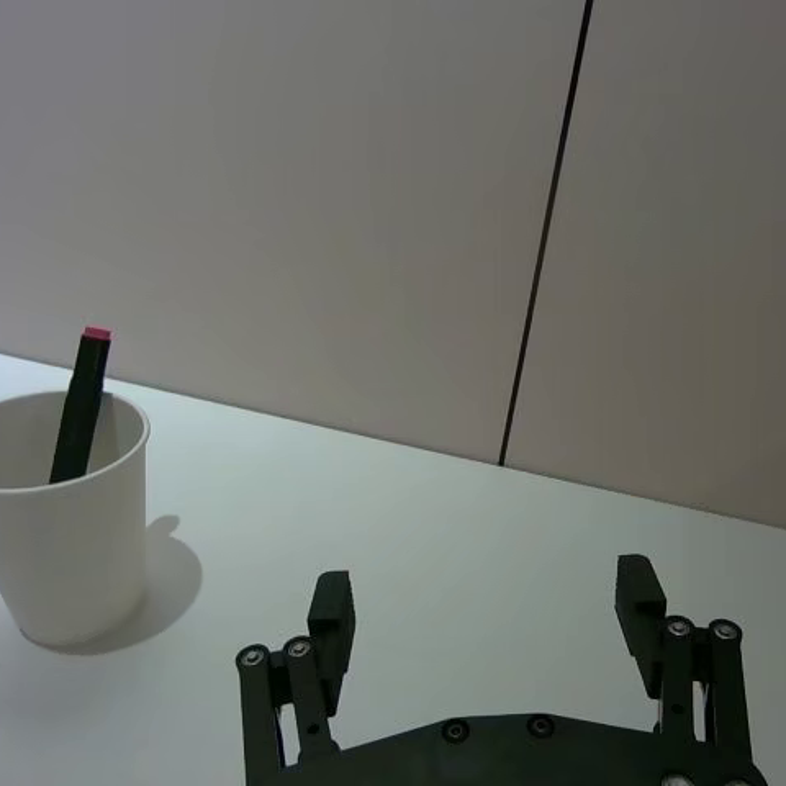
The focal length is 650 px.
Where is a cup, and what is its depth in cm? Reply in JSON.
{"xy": [56, 541], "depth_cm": 29.9}
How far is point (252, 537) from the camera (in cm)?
43.0
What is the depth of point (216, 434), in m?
0.525
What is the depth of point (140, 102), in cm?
44.7
